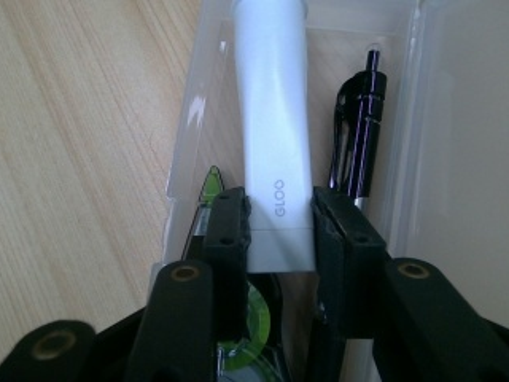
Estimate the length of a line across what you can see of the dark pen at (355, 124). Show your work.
Actual span ≈ 1.5 cm
Edge pixels: (334, 121), (378, 128)
Span in pixels = √((378 − 334)² + (128 − 121)²) = 45 px
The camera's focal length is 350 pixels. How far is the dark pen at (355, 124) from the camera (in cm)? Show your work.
Distance from the camera = focal length × actual span ÷ span in pixels = 350 × 1.5 ÷ 45 = 11.7 cm
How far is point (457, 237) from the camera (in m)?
0.121
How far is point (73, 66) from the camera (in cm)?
14.3
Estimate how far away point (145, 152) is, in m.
0.137
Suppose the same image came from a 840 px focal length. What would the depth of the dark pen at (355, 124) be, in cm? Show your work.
Distance from the camera = focal length × actual span ÷ span in pixels = 840 × 1.5 ÷ 45 = 28.0 cm
